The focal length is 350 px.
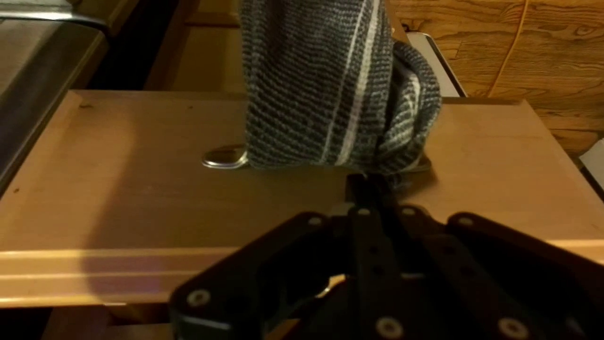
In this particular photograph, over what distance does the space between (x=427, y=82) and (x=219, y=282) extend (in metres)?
0.14

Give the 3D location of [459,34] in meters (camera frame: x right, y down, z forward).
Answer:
(0.499, -0.435, 1.105)

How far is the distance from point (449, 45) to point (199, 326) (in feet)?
4.08

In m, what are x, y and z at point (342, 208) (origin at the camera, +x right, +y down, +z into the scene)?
(0.020, 0.019, 0.178)

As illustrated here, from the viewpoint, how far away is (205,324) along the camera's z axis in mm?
91

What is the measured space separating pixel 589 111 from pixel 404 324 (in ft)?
5.69

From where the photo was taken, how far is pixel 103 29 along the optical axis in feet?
1.21

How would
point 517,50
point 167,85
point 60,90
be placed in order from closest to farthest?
1. point 60,90
2. point 167,85
3. point 517,50

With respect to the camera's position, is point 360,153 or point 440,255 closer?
point 440,255

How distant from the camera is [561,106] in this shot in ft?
4.46

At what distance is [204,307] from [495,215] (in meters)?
0.15

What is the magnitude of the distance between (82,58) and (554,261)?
0.38 m

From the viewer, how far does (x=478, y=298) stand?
0.08 metres

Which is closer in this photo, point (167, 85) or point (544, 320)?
point (544, 320)

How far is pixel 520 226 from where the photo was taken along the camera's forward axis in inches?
6.90

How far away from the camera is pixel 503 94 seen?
4.266 feet

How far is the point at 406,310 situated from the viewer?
8.6 cm

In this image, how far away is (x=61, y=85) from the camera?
298 millimetres

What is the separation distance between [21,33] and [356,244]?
0.40m

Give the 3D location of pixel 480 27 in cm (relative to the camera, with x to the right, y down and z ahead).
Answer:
(55.6, -45.0, 108.7)

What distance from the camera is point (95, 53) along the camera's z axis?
0.34 m

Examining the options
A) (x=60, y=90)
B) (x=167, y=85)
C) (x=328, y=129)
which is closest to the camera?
(x=328, y=129)

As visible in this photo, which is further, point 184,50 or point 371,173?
point 184,50
